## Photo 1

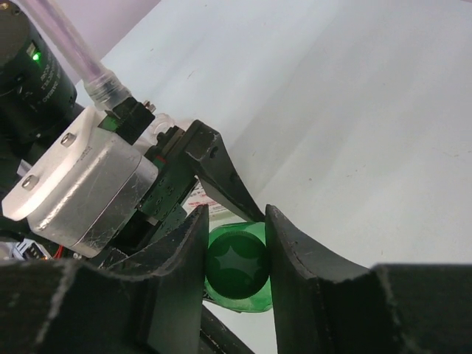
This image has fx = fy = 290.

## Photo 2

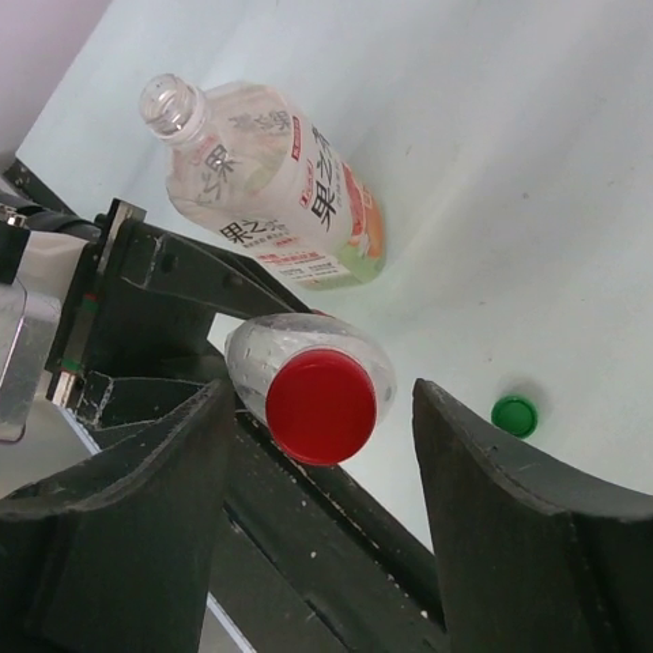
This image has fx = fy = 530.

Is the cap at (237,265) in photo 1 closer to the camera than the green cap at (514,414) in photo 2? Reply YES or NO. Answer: YES
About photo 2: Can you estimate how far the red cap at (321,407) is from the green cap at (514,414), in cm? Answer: 25.4
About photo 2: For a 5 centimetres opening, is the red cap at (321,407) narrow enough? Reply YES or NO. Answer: YES
